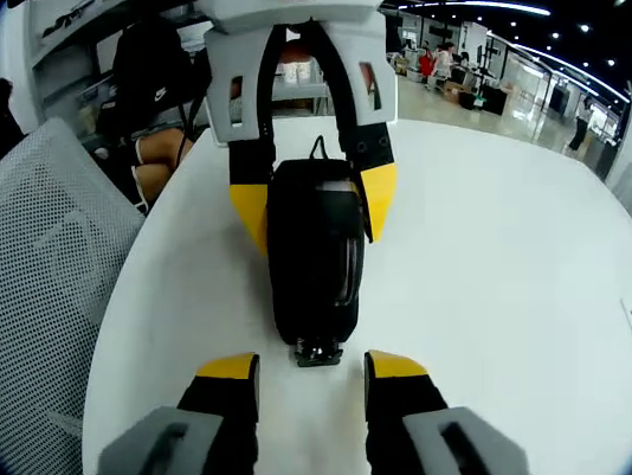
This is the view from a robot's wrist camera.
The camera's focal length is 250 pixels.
Looking at this photo, what's the depth of point (217, 120)? Measure in inches. Approx. 4.4 in.
Which would the camera see as farther away: point (291, 405) or point (394, 309)? Point (394, 309).
Tell me how far into the scene point (458, 96) sits, measured from the camera. Measure in inches. Approx. 121.8 in.
From the camera's point of view, is point (485, 101) more than 50 in away? Write 1 for yes and 0 for no. 1
Tell me which of point (450, 348) and point (412, 232) sits nearer to the lens. Point (450, 348).
Compute the norm of the vector from point (291, 405) to point (485, 101). Measure in inches. Approx. 187.4 in.
From point (394, 309), how far is point (217, 120)? Measure in inches. Approx. 6.2 in.
